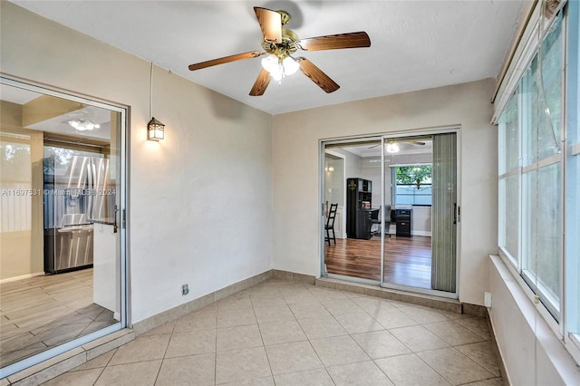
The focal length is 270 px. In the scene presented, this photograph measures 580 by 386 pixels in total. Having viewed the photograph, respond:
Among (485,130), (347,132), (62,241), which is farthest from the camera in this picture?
(347,132)

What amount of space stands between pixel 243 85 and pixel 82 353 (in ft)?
10.1

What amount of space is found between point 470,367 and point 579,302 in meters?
1.48

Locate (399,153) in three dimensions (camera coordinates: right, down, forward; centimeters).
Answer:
(152, -55, 377)

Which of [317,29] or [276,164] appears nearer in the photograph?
[317,29]

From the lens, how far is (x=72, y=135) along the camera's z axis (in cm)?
245

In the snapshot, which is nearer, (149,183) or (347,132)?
(149,183)

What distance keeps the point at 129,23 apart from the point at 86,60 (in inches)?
21.4

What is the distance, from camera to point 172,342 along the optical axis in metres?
2.53

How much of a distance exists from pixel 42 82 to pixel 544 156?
343cm

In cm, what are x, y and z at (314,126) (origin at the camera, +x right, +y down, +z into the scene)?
(37, -103, 419)

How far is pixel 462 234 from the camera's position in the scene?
3.18m

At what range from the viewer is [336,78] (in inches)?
122

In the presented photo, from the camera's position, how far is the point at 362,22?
82.0 inches

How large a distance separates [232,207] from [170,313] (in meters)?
1.49

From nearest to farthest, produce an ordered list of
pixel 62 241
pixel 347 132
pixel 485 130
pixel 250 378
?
pixel 250 378 → pixel 62 241 → pixel 485 130 → pixel 347 132

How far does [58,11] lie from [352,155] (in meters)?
4.72

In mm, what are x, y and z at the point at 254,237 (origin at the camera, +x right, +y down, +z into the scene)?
(-556, 697, 4195)

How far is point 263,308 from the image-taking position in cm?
329

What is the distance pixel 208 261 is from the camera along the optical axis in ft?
11.2

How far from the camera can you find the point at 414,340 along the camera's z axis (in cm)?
256

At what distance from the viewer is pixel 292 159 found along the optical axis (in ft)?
14.4

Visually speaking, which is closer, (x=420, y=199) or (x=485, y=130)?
(x=485, y=130)
